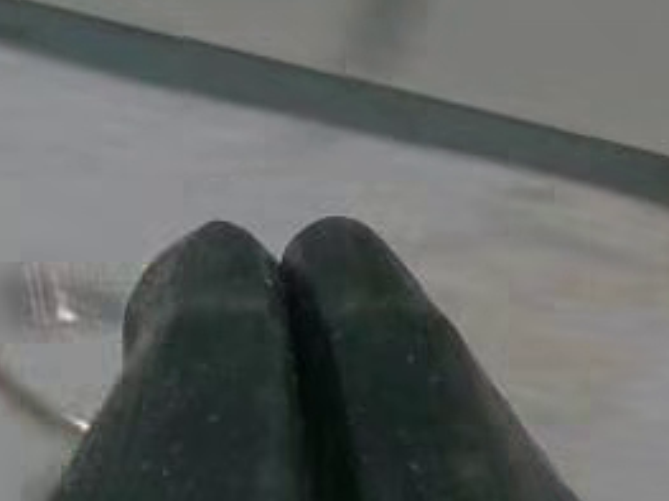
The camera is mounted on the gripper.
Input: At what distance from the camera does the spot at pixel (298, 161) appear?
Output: About 23.1 cm
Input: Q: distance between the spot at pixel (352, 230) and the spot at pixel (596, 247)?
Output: About 14.1 cm
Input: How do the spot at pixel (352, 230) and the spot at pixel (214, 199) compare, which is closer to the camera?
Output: The spot at pixel (352, 230)
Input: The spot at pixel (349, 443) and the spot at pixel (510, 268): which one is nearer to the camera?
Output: The spot at pixel (349, 443)
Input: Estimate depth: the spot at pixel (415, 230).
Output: About 23.2 cm
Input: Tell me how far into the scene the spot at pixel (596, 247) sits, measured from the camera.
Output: About 22.7 cm
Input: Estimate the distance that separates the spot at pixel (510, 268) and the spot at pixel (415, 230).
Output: About 2.2 cm
